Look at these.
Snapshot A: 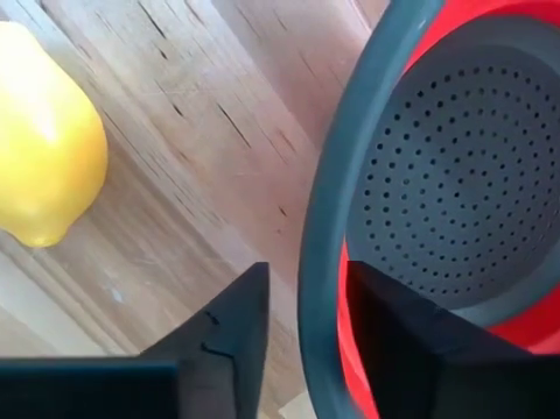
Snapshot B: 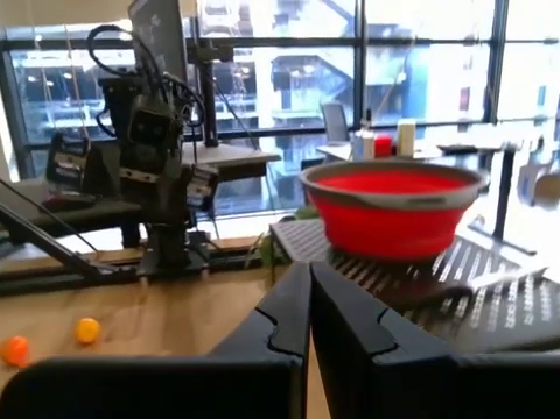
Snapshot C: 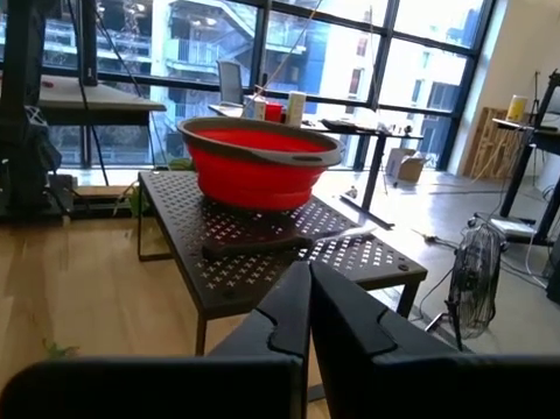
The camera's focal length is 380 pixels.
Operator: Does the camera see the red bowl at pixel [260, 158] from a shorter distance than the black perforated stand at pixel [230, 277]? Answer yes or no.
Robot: no
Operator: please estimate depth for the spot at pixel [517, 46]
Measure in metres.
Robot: 4.618 m
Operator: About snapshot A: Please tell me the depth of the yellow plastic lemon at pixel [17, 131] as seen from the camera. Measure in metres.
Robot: 0.110 m
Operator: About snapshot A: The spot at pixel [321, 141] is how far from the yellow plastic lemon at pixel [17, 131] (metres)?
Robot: 0.112 m
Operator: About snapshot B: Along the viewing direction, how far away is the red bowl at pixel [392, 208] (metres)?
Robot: 0.331 m
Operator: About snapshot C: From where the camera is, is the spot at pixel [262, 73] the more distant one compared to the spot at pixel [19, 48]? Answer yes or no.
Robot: yes
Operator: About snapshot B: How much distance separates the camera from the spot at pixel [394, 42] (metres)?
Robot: 3.527 m
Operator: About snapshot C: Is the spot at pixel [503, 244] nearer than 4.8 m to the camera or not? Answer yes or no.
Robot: yes
